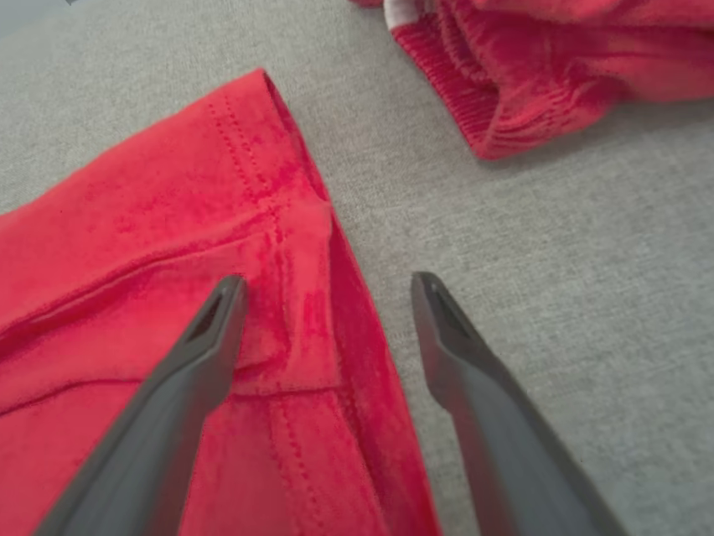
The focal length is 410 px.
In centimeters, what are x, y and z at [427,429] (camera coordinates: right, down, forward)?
(1.7, 3.9, 10.4)

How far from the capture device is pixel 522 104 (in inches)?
3.93

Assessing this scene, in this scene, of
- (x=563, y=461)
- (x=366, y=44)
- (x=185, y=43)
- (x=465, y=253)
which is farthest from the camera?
(x=185, y=43)

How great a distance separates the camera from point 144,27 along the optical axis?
195 mm

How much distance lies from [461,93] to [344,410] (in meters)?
0.101

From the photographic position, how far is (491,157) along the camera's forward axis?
0.119 metres

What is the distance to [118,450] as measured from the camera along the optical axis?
0.059 meters

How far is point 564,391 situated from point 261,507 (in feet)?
0.248

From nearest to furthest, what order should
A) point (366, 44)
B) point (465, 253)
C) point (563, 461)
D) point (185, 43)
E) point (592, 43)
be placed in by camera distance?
point (563, 461)
point (592, 43)
point (465, 253)
point (366, 44)
point (185, 43)

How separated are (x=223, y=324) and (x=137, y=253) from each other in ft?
0.169

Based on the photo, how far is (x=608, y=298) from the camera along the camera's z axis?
0.351 ft

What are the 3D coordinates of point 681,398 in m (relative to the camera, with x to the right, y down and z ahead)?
(0.071, 0.028, 0.097)

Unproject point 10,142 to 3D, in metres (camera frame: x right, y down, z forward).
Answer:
(-0.163, -0.059, 0.173)

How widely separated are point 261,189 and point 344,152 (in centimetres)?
3.2

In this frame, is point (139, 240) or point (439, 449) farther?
point (139, 240)

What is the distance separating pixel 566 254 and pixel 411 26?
93 mm

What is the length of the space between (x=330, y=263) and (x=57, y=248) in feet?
0.295

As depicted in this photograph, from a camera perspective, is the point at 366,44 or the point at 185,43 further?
the point at 185,43

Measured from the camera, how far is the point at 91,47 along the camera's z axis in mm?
198

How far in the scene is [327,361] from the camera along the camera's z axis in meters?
0.104

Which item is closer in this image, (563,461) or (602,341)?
(563,461)

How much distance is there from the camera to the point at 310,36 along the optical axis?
16.6 cm

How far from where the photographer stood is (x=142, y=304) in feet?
0.386
